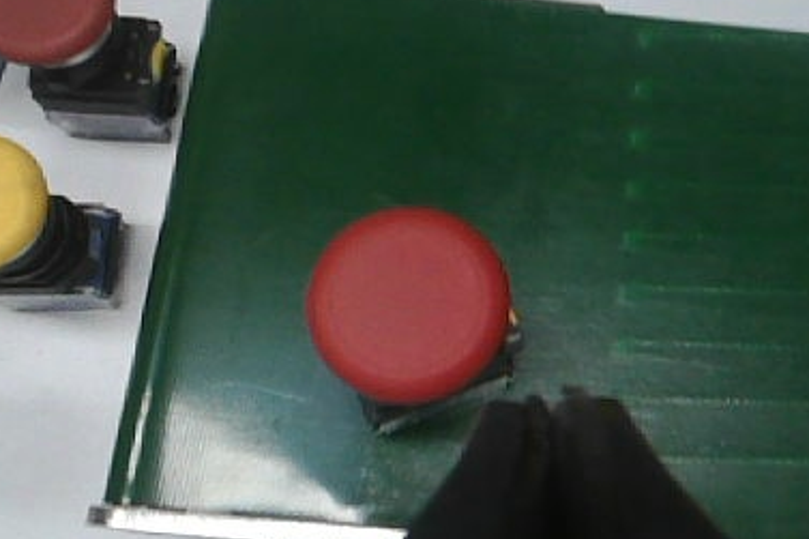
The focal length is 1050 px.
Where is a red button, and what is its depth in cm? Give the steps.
Position in the image: (408, 297)
Edge pixels: (321, 349), (499, 260)
Span in pixels = sqrt((499 - 321)^2 + (349 - 260)^2) = 199 px
Physical span ≈ 4.1 cm
Depth = focal length * physical span / span in pixels = 1050 * 4.1 / 199 = 21.6 cm
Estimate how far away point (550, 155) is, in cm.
28.6
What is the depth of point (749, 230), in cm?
28.4
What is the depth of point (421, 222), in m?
0.223
